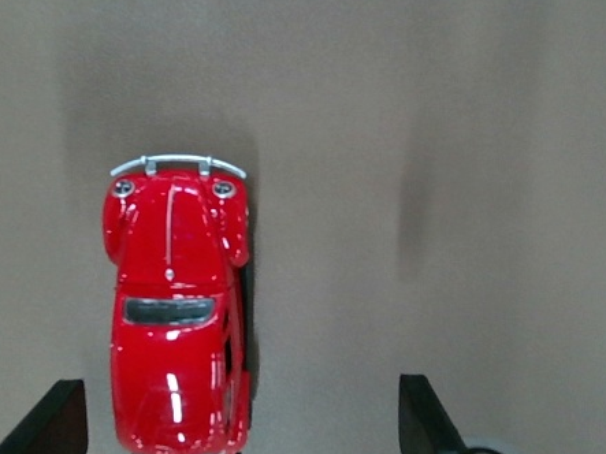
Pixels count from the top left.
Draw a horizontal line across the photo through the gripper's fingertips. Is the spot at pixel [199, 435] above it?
No.
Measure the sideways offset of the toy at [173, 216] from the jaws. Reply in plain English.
Measured sideways from the fingers, the position of the toy at [173, 216] is 0.022 m left.
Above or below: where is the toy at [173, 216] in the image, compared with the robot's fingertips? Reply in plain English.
In the image, the toy at [173, 216] is above the robot's fingertips.
